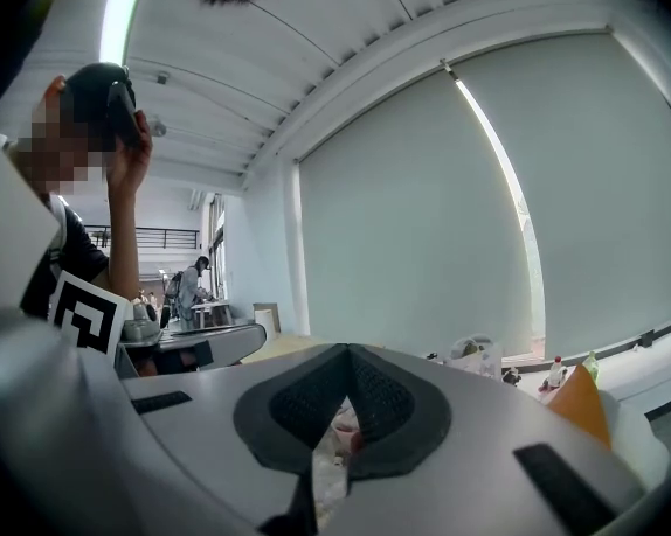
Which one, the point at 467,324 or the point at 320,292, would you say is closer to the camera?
the point at 467,324

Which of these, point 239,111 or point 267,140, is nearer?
point 239,111

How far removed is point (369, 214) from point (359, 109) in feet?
3.216

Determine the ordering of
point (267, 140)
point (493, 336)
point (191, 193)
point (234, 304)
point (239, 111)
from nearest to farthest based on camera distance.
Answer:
1. point (493, 336)
2. point (239, 111)
3. point (267, 140)
4. point (234, 304)
5. point (191, 193)

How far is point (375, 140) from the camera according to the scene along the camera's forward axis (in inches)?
46.35

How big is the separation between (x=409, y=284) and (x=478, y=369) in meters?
0.647

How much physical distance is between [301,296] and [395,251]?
0.983m

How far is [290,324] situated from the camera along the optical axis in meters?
1.653

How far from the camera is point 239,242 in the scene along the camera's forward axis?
258.4 cm

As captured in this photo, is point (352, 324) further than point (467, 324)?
Yes

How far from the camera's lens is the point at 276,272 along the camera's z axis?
1778 millimetres

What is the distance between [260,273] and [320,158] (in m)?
1.471

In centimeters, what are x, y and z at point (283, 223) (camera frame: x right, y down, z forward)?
(-51.0, -43.0, 166.3)

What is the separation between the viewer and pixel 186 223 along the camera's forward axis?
475.1 cm

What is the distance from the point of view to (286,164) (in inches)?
69.66

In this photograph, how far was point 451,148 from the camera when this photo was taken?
0.830 m

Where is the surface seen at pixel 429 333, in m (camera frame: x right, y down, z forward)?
(0.597, 0.427, 1.011)

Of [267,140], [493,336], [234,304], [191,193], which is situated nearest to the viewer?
[493,336]

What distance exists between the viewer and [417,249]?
1044 millimetres

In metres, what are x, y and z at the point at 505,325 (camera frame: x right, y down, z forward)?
(0.940, 0.335, 0.718)

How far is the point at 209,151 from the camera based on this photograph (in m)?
1.722

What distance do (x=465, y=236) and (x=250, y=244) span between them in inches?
92.16

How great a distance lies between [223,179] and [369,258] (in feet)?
7.956
